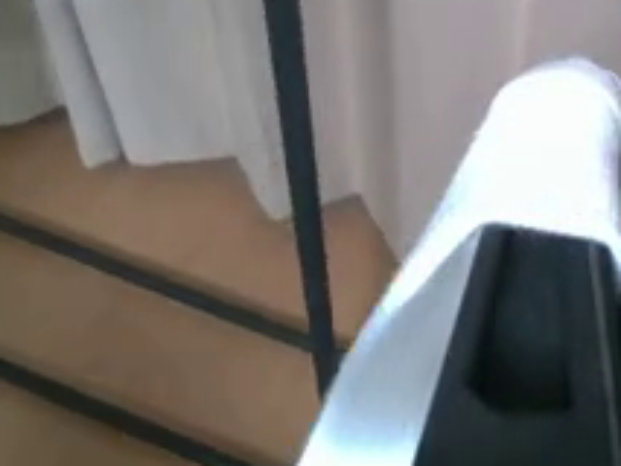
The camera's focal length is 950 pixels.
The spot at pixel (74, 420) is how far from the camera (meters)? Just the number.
1.14

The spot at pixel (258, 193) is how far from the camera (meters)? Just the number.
1.25

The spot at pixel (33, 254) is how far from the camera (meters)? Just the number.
1.29

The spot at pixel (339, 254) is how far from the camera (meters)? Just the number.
1.25

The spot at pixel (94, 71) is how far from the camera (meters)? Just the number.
1.21

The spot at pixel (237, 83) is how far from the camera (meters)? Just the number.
1.10

